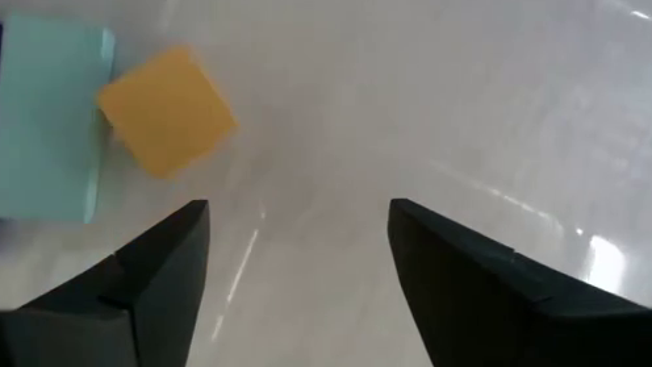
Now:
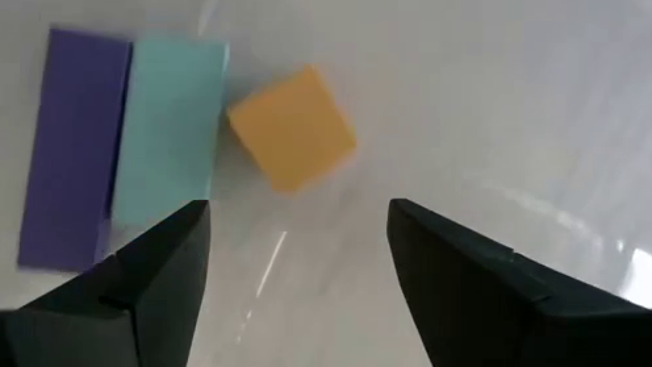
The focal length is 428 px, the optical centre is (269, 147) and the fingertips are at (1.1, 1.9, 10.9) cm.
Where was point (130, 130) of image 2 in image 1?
[2, 121]
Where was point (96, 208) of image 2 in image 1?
out of view
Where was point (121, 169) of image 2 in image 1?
out of view
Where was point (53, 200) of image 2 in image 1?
out of view
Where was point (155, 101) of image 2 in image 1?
[28, 87]
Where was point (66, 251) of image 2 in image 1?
out of view
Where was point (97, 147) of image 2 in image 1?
out of view
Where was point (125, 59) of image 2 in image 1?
out of view
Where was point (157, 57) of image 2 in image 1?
[29, 38]
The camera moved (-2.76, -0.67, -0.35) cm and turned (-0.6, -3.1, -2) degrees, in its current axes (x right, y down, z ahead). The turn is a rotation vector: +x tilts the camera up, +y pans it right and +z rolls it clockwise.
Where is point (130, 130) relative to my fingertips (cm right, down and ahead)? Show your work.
Match in image 1: (2, 121)
Lens distortion: small
With the camera's turn undone = (2, 121) rotated by (0.6, 3.1, 2) degrees = (34, 109)
Parallax in x = 34 - 130 = -96 px
Pixels from centre = 34 - 269 = -235 px
Depth = (focal length * move right - pixels from centre * move ahead) / parallax = (428 * (-2.76) - (-235) * (-0.35)) / (-96) = (-1181.28 - 82.25) / (-96) = -1263.53 / (-96) = 13.2 cm
Right of the camera = (x - centre x) * depth / focal length = (130 - 269) * 13.2 / 428 = -4.3 cm
Down from the camera = (y - centre y) * depth / focal length = (130 - 147) * 13.2 / 428 = -0.5 cm
From the fingertips = (right, down, depth) - fingertips = (-4.3, -0.5, 13.2) - (1.1, 1.9, 10.9) = (-5.4, -2.4, 2.3) cm
Is that point where the fingertips would close? no
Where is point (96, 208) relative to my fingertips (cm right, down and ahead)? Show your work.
Match in image 1: out of view, so can't triangulate
Depth by eye ≈ 12.9 cm
Right of the camera = (x - centre x) * depth / focal length = (96 - 269) * 12.9 / 428 = -5.2 cm
Down from the camera = (y - centre y) * depth / focal length = (208 - 147) * 12.9 / 428 = 1.8 cm
From the fingertips = (right, down, depth) - fingertips = (-5.2, 1.8, 12.9) - (1.1, 1.9, 10.9) = (-6.3, -0.1, 2.0) cm
Is that point where the fingertips would close? no
